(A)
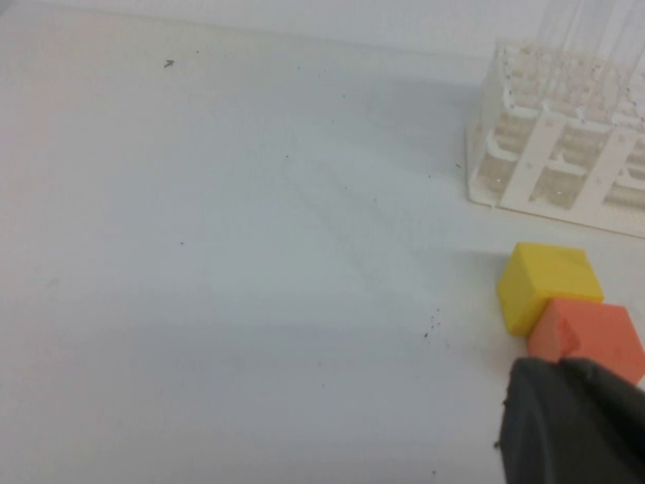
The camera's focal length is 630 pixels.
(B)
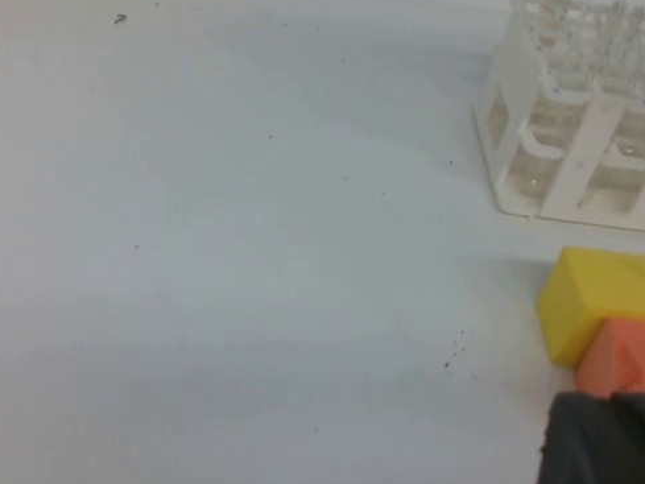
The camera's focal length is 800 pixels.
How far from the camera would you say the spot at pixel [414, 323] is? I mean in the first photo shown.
The depth is 30.9 cm.
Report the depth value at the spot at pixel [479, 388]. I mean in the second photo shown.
It's roughly 28.8 cm from the lens.
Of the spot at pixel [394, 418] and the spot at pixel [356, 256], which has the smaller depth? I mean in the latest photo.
Looks like the spot at pixel [394, 418].
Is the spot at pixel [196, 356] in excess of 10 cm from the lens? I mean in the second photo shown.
Yes.
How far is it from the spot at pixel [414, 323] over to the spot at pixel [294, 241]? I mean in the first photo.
They're about 8.3 cm apart.
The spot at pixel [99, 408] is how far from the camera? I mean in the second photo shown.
Depth: 26.7 cm.
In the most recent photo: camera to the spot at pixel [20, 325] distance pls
It's about 29.4 cm away.
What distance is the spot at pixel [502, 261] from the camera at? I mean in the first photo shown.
Depth: 36.1 cm.
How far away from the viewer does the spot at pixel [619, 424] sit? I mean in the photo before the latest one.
Its depth is about 9.2 cm.
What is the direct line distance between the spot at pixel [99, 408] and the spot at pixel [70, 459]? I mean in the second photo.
Looks like 2.1 cm.
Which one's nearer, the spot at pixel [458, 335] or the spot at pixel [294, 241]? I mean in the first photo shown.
That's the spot at pixel [458, 335].
